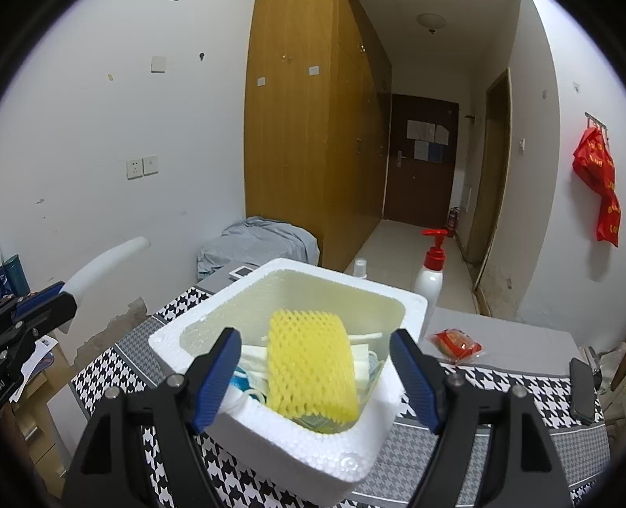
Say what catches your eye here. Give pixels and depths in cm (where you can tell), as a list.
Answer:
- yellow foam mesh fruit sleeve [310,365]
- red-capped pump bottle [430,274]: 29.0 cm
- dark phone [583,388]
- white polystyrene box [274,448]: 8.9 cm
- black-and-white houndstooth cloth [488,385]
- small red packet [456,345]: 32.2 cm

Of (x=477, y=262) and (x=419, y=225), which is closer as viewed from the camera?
(x=477, y=262)

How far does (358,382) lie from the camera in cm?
16.1

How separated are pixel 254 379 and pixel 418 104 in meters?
3.902

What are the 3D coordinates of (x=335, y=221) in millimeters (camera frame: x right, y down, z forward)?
(158, -225, 1662)

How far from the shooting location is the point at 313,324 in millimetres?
201

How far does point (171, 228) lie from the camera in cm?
109.9

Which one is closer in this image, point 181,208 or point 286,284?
point 286,284

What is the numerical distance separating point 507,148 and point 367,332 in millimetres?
2139

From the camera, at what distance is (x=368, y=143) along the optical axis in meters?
2.136

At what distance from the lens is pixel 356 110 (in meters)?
1.595

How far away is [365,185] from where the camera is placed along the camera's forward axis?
2.338 meters

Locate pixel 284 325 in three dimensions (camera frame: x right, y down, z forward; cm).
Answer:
(-2.5, 6.0, 19.8)

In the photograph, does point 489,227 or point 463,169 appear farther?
point 463,169

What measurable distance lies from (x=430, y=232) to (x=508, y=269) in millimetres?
1502

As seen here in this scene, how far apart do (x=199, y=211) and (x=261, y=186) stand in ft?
1.485

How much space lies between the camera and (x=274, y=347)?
0.572 ft

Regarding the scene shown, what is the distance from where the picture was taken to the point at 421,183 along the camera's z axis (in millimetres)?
3300
